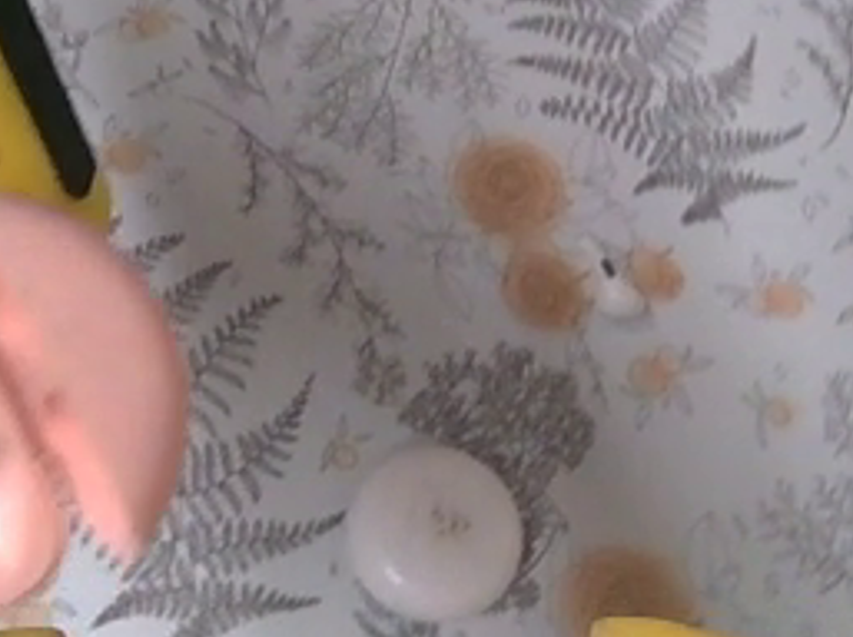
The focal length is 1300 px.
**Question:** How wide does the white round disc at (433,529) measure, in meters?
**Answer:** 0.05 meters, roughly.

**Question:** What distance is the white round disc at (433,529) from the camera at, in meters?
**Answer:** 0.35 meters.

